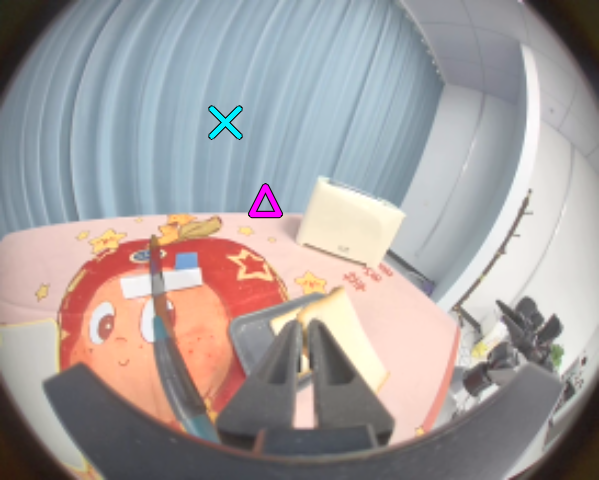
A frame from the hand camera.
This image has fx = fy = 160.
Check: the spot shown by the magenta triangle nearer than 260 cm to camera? Yes
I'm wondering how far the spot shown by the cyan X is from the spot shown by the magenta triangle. 53.0 cm
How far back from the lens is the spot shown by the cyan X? 64.1 cm
